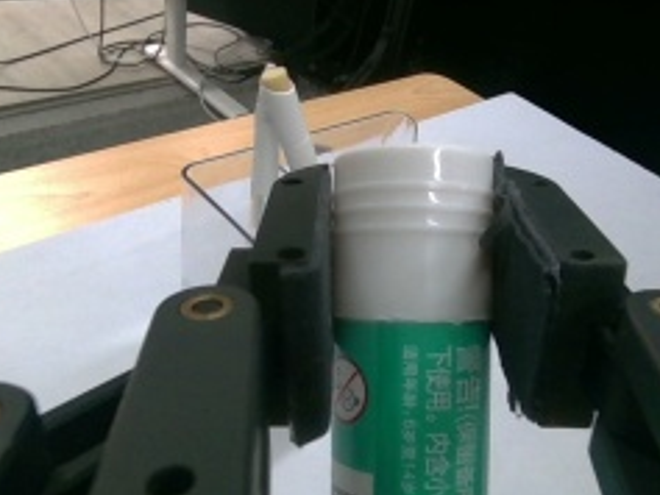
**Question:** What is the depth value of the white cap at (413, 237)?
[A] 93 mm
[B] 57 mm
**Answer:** A

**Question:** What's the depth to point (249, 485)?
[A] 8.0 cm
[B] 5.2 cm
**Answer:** B

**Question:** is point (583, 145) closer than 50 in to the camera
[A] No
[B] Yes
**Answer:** B

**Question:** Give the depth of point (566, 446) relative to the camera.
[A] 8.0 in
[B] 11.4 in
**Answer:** B

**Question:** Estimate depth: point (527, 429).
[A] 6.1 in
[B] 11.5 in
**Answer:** B

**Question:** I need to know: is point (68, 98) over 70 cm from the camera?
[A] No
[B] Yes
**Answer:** B

